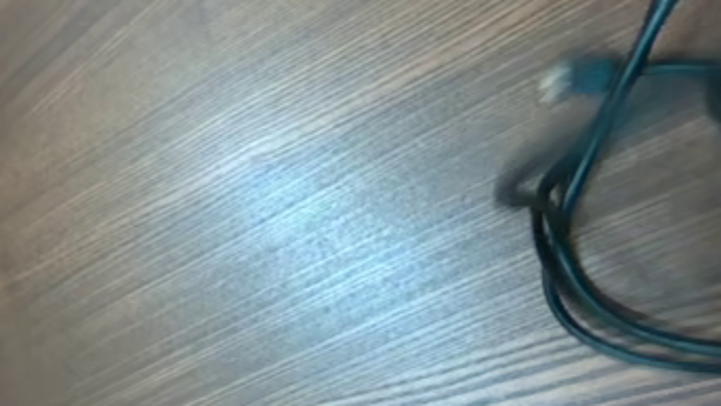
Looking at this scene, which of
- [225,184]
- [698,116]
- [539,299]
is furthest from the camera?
[225,184]

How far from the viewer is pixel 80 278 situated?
402 millimetres

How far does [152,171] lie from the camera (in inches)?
14.89

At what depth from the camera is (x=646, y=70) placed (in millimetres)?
270

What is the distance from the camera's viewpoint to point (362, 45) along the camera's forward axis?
0.32 m

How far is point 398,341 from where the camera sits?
0.32 meters

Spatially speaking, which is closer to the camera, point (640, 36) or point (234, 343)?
point (640, 36)

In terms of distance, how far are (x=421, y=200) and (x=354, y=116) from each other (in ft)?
0.17

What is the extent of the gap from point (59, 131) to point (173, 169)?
3.69 inches

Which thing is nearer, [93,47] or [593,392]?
[593,392]

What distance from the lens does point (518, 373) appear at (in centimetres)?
29.1

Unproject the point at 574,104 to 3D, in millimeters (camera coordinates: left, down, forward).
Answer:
(-87, -40, 281)

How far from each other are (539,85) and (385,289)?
113 mm

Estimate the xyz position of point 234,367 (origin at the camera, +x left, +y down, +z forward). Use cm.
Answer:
(6.6, 8.6, 35.4)

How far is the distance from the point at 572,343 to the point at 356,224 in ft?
0.36

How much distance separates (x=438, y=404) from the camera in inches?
12.07

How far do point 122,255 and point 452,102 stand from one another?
0.691ft

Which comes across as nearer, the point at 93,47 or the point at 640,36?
the point at 640,36

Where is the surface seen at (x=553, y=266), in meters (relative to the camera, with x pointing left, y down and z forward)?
(-0.080, 0.026, 0.285)

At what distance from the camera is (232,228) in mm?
354

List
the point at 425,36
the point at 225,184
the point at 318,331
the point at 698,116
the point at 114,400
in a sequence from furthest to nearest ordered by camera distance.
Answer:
the point at 114,400 → the point at 225,184 → the point at 318,331 → the point at 425,36 → the point at 698,116

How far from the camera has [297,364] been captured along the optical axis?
1.108 ft
